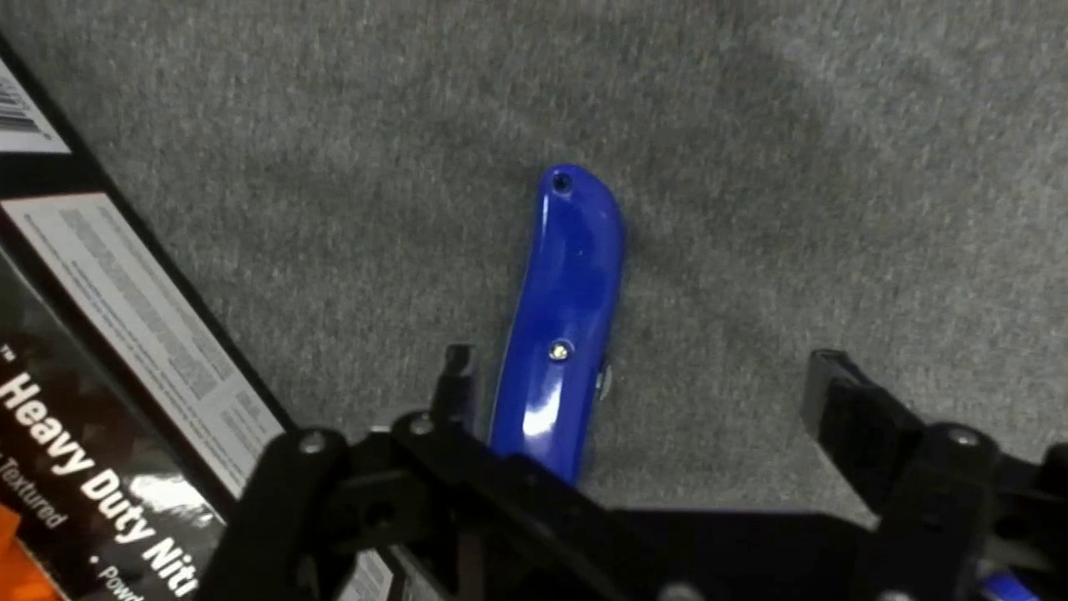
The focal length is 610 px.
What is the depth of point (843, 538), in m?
0.09
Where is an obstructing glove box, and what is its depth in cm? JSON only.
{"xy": [113, 383], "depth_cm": 15.1}
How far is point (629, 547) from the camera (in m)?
0.08
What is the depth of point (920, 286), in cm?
21.2
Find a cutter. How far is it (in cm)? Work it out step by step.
Pixel: (563, 309)
Endpoints: (515, 313), (610, 332)
Apparent size = √((610 − 515)² + (332 − 313)²) = 97 px
Physical size ≈ 3.2 cm
Depth = focal length × physical size / apparent size = 610 × 3.2 / 97 = 20.1 cm
